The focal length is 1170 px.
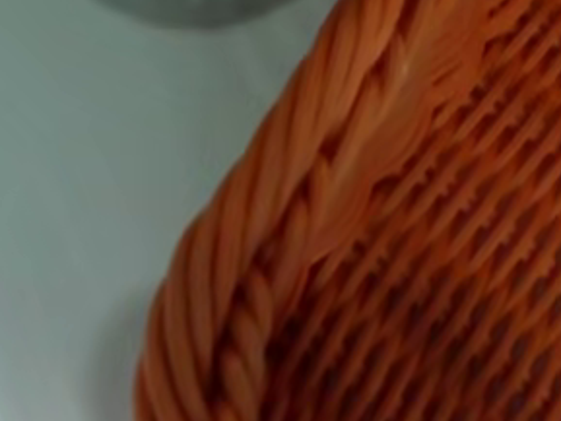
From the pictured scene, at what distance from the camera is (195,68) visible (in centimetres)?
24.6

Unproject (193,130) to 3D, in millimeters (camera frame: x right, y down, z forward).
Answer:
(-18, -17, 244)

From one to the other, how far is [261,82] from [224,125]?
0.51 inches

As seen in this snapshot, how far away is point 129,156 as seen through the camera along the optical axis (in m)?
0.24

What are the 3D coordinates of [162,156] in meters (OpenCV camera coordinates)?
(-0.024, -0.011, 0.241)

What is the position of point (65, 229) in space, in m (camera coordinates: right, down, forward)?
(-0.043, 0.004, 0.232)

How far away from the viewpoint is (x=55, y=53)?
0.771 ft

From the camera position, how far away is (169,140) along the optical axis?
0.24 metres

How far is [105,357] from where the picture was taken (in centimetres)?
23.1

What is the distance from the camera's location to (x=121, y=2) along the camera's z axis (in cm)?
24.1

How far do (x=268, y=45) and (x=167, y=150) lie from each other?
0.03 m

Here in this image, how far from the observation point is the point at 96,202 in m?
0.23

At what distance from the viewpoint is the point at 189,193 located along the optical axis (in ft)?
0.80

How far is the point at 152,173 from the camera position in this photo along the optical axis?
24.0cm
